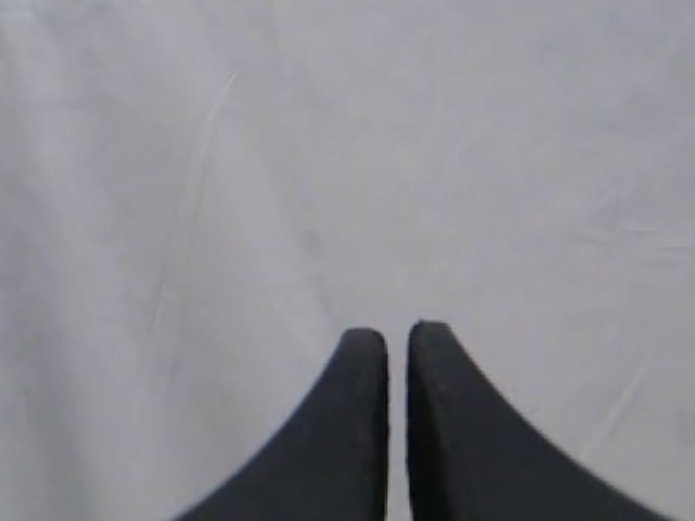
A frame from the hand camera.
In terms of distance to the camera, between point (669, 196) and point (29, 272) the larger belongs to point (29, 272).
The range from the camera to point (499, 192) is 69 cm.
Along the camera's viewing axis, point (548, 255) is 68 cm out.
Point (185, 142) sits 75 cm from the camera.
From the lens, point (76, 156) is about 77 cm away.
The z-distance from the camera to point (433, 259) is 70 cm.
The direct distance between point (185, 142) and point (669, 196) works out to 45 cm.
